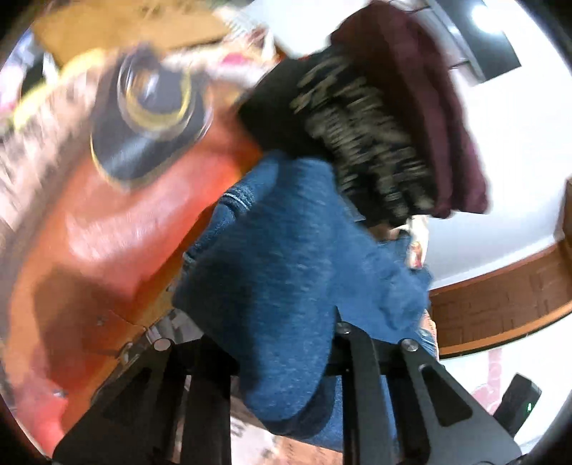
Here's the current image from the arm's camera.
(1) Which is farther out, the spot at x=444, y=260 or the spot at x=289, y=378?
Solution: spot at x=444, y=260
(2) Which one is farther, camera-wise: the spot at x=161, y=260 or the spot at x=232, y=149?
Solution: spot at x=232, y=149
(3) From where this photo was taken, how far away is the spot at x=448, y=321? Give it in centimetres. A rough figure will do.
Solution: 152
